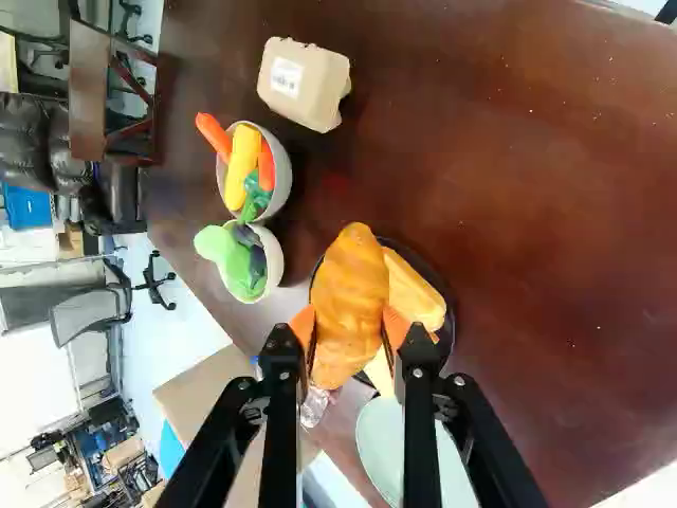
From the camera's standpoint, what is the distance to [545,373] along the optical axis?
0.304 metres

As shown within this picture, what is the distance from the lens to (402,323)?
16.6 cm

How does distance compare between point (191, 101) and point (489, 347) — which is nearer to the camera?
point (489, 347)

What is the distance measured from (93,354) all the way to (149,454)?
221.1 centimetres

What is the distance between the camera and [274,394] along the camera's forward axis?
0.116 meters

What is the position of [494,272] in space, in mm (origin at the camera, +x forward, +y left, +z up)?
(315, -182, -11)

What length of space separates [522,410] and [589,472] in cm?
9.8

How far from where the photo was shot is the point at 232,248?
46.7 cm

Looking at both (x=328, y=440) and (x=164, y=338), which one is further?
(x=164, y=338)

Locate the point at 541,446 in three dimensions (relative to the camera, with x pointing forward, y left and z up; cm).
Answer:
(32.0, -24.8, -23.5)

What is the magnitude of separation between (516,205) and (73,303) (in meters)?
2.881

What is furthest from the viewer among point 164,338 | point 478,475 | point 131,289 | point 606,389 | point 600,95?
point 164,338

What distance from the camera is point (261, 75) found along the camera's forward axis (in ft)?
1.242

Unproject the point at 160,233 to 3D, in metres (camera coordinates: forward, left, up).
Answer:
(0.833, 0.623, 0.101)

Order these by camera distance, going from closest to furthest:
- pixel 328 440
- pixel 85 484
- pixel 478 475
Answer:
pixel 478 475
pixel 328 440
pixel 85 484

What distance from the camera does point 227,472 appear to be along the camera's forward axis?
10.0 cm

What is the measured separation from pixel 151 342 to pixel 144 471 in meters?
3.246

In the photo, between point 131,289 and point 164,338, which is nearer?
point 131,289

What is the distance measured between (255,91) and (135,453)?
666.9 cm

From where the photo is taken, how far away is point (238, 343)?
681 millimetres

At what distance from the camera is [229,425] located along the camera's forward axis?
102 millimetres

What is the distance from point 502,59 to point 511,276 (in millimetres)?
243

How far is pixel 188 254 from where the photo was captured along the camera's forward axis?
748mm
